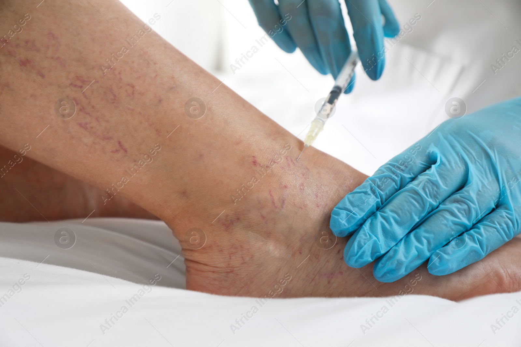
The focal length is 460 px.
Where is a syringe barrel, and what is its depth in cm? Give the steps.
Location: (347, 71)
Endpoints: (337, 98), (356, 51)
Size in the image = √((356 - 337)² + (98 - 51)²) = 51 px
Real size ≈ 2.9 cm
Distance = focal length · real size / size in the image = 460 · 2.9 / 51 = 26.2 cm
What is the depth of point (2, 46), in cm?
18.9
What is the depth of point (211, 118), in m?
0.206
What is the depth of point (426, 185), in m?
0.211
